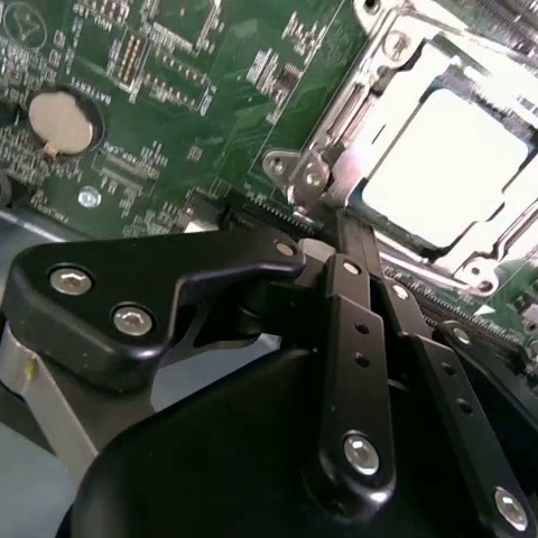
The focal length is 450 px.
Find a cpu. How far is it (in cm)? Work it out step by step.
Location: (445, 168)
Edge pixels: (406, 230), (488, 116)
Apparent size = √((488 - 406)² + (230 - 116)²) = 140 px
Actual size ≈ 4.4 cm
Distance = focal length × actual size / apparent size = 450 × 4.4 / 140 = 14.1 cm
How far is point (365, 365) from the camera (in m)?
0.082
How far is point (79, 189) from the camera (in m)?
0.159
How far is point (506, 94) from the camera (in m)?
0.134
